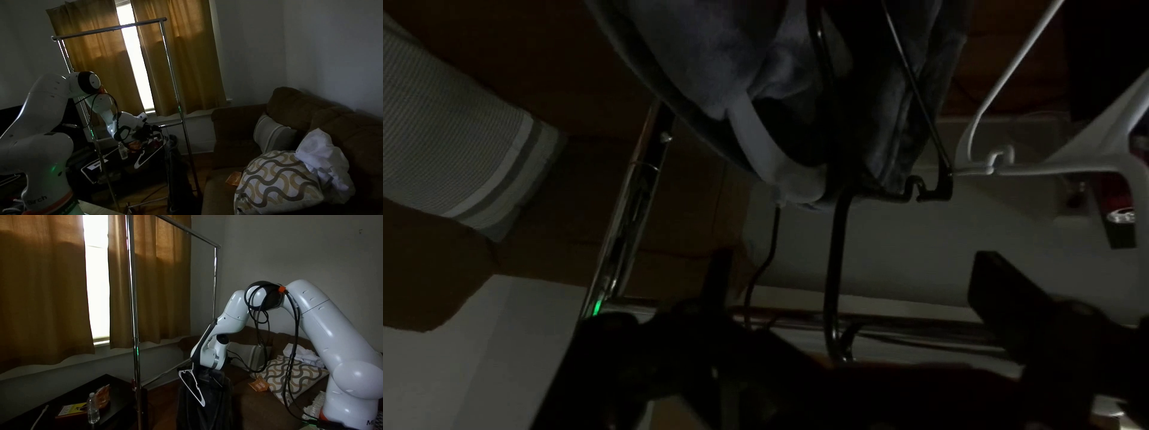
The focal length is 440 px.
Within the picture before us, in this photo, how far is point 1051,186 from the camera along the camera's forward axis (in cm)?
112.5

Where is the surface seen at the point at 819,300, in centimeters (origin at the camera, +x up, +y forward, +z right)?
(-22.0, 113.7, 13.1)

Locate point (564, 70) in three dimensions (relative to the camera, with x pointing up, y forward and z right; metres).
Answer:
(0.251, 0.748, -0.349)

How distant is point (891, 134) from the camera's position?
1.010 ft

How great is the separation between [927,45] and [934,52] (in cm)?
4.4

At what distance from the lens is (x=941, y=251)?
1142 millimetres

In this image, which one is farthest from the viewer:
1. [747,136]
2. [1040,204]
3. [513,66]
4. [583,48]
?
[1040,204]

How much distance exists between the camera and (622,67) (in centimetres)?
70.4

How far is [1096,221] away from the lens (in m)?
1.066

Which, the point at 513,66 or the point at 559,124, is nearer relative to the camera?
the point at 513,66

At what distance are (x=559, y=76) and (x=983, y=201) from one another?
1.031 metres

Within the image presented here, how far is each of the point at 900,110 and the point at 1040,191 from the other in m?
1.010

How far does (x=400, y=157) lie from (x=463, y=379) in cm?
94.0

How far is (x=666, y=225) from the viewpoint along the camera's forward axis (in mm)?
918

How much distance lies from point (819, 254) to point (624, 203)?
36.71 inches

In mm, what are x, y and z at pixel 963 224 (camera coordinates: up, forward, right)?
(-20, 1152, 509)

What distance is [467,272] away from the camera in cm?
104.1

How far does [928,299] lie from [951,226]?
8.05 inches

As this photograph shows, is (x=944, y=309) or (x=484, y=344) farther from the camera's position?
(x=484, y=344)

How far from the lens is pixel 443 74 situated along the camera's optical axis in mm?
773

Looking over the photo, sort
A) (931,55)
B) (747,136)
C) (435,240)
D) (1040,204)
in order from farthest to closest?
(1040,204)
(435,240)
(931,55)
(747,136)

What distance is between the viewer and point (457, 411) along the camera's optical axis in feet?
4.535

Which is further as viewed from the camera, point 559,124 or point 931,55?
point 559,124
